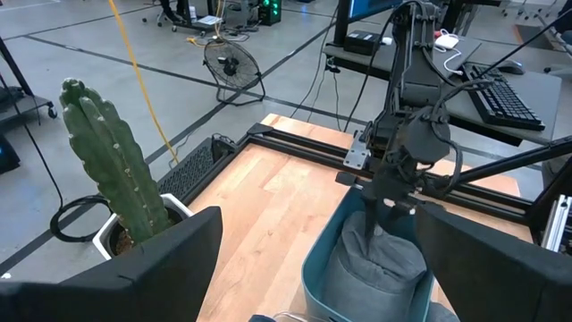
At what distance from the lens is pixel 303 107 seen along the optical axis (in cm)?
287.8

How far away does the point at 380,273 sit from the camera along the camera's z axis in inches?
19.27

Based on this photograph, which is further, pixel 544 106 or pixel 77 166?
pixel 77 166

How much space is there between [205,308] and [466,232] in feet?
1.645

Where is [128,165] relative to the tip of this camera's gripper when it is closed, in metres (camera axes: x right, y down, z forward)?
(-0.199, -0.018, 0.230)

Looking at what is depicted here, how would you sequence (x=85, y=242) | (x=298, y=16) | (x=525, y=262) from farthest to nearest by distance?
(x=298, y=16) → (x=85, y=242) → (x=525, y=262)

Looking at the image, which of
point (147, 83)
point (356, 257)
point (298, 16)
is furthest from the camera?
point (298, 16)

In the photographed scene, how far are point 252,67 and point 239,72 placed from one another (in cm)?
14.0

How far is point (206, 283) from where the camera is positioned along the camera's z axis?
0.092 meters

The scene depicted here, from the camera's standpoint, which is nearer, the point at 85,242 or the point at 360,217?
the point at 360,217

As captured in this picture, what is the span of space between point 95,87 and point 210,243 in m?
3.609

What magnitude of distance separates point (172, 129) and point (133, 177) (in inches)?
90.38

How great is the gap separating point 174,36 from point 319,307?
193.59 inches

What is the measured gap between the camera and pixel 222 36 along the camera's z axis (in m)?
4.553

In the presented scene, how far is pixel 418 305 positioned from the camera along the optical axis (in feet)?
1.455

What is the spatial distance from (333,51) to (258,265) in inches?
35.43

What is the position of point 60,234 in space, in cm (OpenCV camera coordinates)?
(-116.7, 36.3, 146.6)

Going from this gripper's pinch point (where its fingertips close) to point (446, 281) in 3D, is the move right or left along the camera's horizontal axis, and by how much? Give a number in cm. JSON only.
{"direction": "right", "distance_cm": 3.9}

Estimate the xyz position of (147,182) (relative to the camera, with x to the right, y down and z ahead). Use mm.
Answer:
(-186, 25, 383)

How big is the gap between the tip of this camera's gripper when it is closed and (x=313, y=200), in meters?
0.587

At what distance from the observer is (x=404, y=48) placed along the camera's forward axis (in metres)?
0.565

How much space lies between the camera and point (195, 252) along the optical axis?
8.4cm

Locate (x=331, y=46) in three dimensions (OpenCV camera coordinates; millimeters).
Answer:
(172, -472, 1157)

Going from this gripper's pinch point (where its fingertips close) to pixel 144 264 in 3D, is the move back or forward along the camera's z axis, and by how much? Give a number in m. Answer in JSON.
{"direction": "back", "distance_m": 0.046}

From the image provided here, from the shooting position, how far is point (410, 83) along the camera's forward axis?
474mm

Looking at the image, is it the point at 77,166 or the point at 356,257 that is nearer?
the point at 356,257

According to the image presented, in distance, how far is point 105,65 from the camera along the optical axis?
343.2 centimetres
